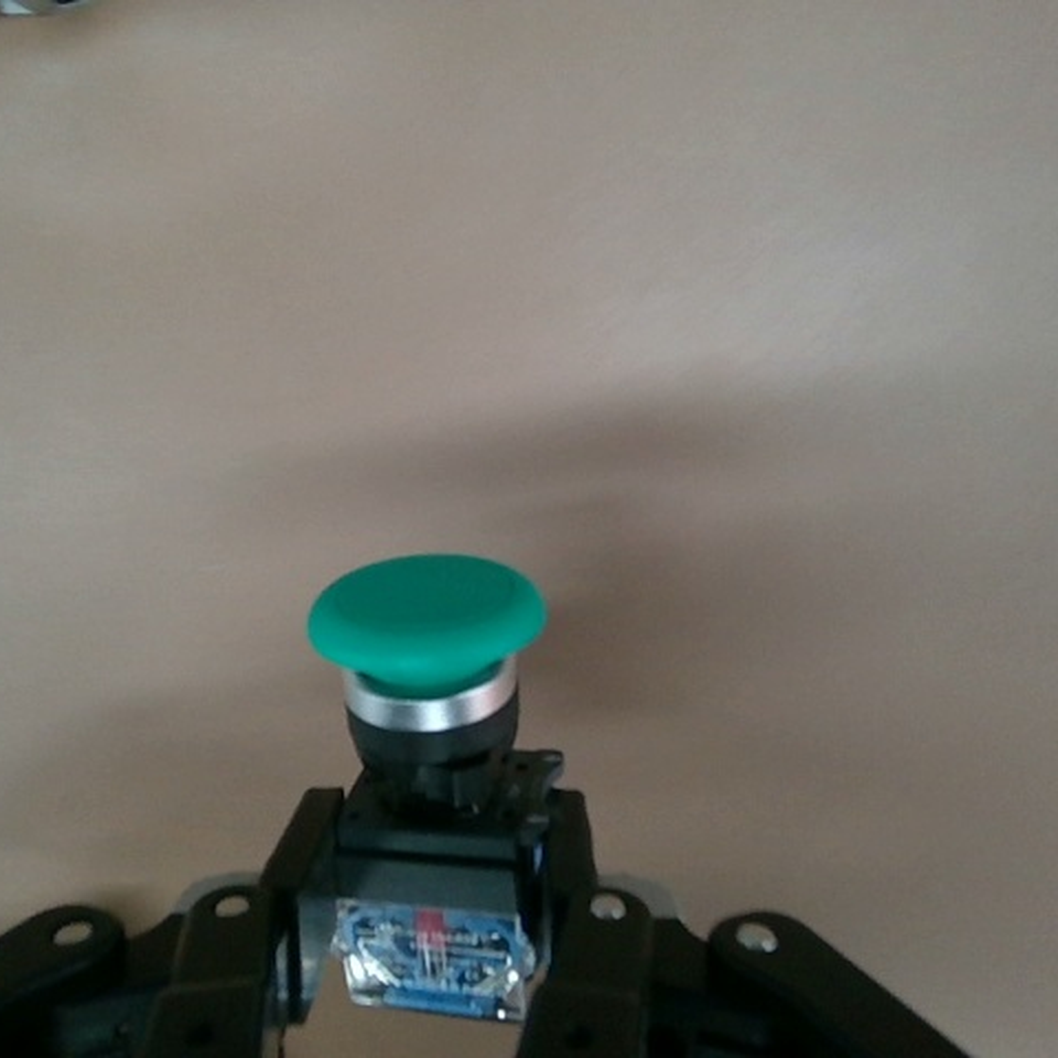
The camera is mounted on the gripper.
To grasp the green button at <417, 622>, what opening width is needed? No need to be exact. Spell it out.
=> Four centimetres.
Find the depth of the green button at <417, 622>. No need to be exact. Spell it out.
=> Fourteen centimetres.
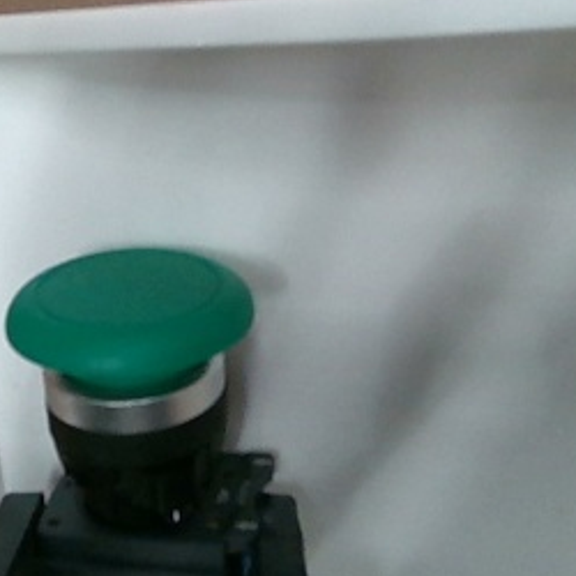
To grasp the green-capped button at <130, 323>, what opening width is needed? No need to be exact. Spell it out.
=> Four centimetres.
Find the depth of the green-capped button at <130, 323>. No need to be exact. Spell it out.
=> Thirteen centimetres.
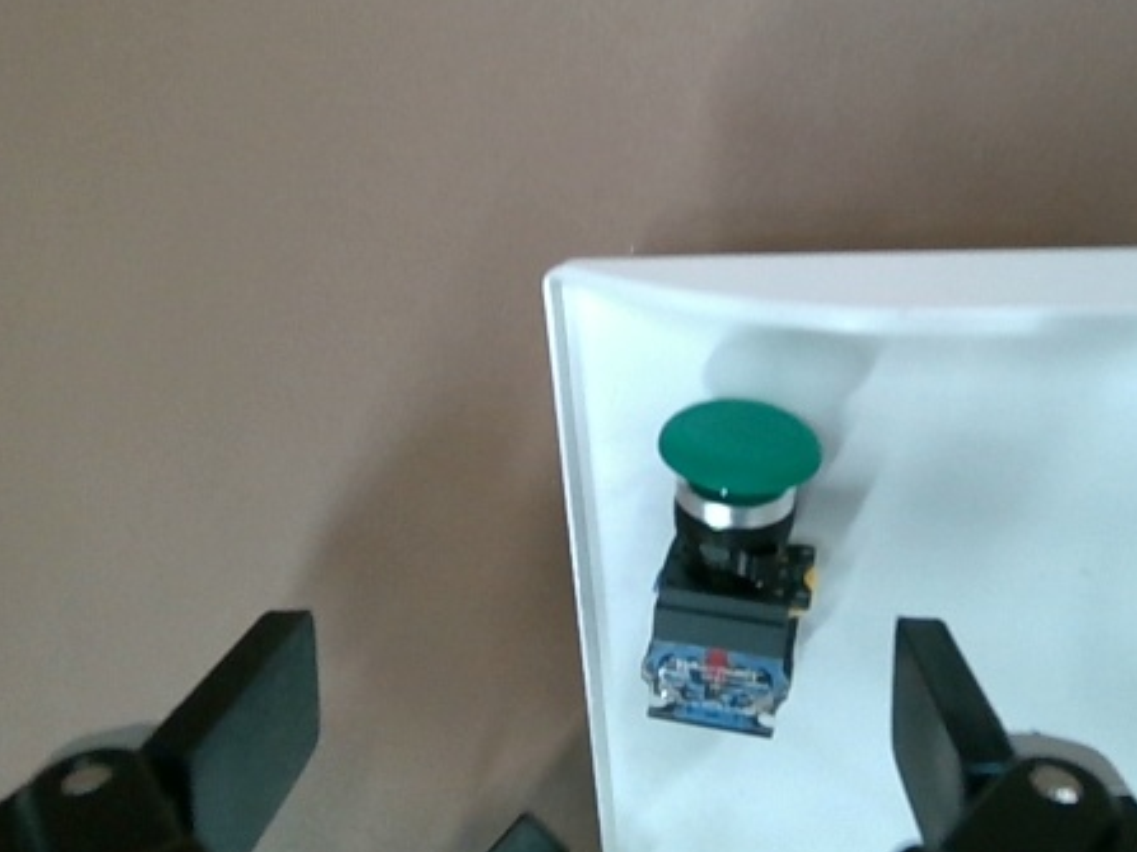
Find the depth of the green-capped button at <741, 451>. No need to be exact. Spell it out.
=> Twenty-four centimetres.
